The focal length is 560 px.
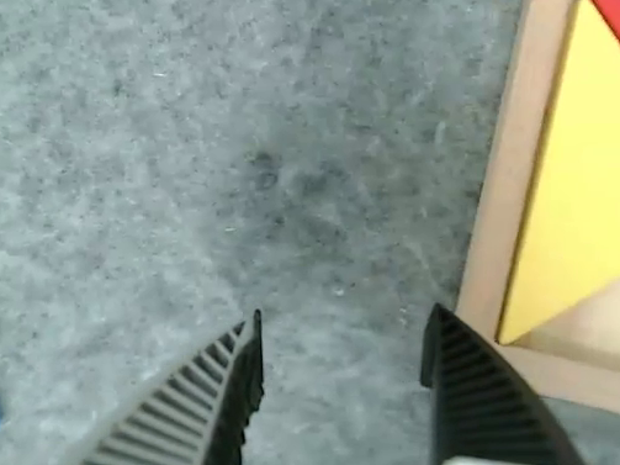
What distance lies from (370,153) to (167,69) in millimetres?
61

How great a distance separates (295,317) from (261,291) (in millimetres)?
12

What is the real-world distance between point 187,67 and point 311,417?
0.10 meters

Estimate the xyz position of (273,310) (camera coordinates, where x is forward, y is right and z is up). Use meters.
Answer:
(0.156, -0.010, -0.022)

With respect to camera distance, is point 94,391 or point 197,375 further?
point 94,391

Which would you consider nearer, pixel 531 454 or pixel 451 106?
pixel 531 454

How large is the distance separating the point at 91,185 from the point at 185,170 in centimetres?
2.8

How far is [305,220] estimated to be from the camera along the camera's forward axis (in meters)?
0.15

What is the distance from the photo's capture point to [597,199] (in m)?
0.14

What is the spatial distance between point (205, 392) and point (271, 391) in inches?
2.50

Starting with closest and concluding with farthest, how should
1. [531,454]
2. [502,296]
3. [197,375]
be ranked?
[531,454] < [197,375] < [502,296]

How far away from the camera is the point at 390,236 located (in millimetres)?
151

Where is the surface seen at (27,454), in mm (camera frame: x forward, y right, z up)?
(166, -82, -65)

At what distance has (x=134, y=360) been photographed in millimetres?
161

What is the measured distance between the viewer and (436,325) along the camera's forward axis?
0.381 feet

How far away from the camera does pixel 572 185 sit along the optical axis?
0.14 meters

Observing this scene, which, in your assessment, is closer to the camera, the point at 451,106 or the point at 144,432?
the point at 144,432

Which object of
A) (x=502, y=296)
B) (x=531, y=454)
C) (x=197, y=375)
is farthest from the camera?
(x=502, y=296)

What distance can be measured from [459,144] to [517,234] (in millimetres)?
28

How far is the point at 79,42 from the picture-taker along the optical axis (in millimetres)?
158

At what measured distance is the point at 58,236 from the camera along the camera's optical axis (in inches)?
6.36

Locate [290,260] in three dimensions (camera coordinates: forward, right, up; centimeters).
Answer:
(15.4, -0.5, -0.8)

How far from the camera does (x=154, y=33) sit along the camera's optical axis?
0.509ft
